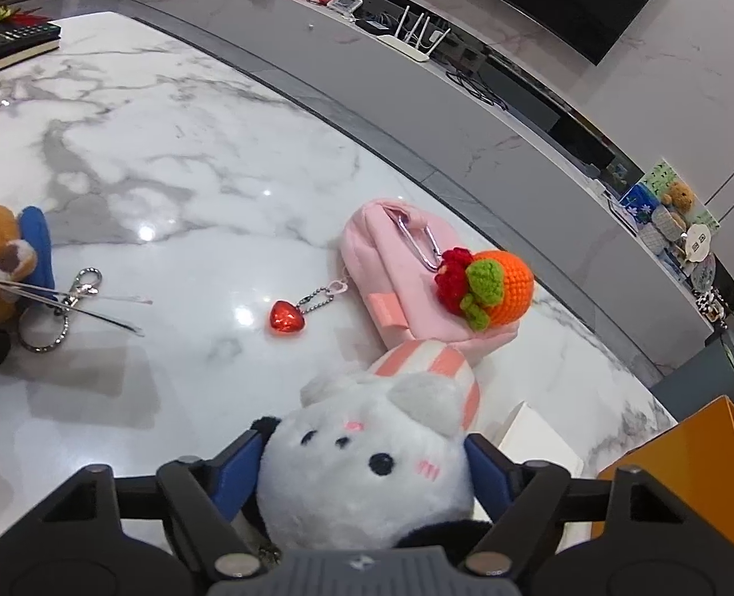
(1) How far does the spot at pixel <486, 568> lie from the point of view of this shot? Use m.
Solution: 0.052m
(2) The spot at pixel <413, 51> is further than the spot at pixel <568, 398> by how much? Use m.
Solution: 1.116m
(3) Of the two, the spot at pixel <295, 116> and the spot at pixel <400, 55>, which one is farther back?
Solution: The spot at pixel <400, 55>
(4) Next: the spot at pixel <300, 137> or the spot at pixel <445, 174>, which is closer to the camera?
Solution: The spot at pixel <300, 137>
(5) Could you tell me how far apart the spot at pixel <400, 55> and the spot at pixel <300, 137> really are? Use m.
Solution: 1.233m
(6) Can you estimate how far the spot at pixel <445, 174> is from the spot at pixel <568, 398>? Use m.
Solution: 1.328m
